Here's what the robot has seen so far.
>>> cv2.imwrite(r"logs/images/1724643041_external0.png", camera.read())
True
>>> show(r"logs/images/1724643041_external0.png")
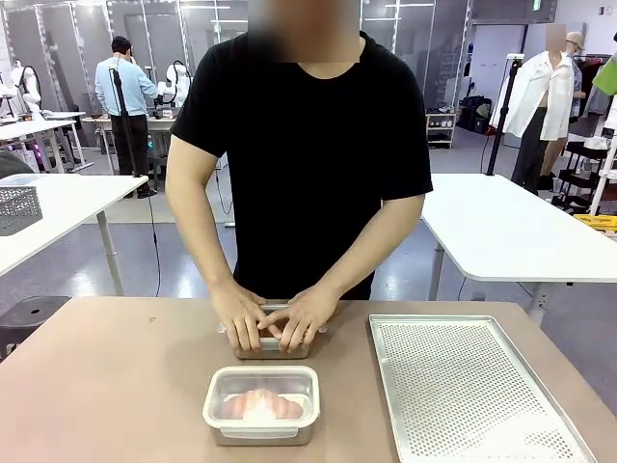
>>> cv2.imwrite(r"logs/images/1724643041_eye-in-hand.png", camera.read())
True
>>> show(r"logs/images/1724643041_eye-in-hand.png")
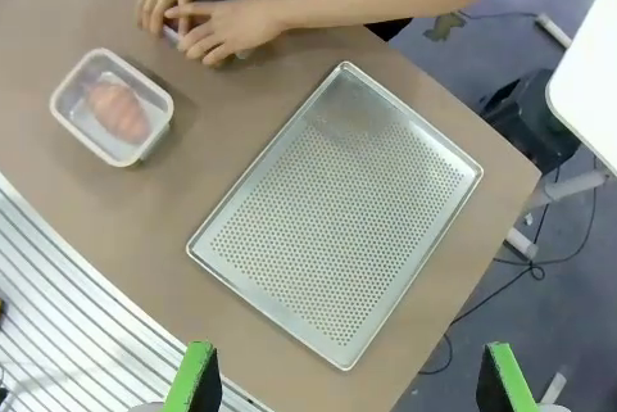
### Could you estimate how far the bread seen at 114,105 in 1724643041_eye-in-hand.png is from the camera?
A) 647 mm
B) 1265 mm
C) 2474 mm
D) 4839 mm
A) 647 mm

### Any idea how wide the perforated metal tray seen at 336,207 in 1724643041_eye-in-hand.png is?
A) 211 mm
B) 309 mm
B) 309 mm

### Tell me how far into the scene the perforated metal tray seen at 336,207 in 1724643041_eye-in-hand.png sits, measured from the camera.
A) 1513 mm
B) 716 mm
B) 716 mm

